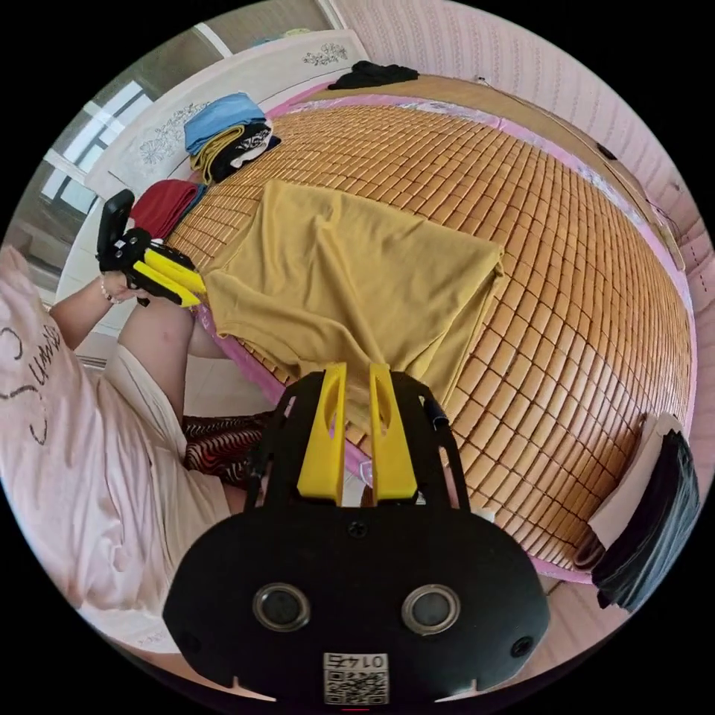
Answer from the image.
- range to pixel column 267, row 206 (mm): 322
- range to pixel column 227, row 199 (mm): 405
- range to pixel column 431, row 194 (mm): 280
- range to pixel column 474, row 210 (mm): 258
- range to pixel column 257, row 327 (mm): 298
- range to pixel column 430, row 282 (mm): 241
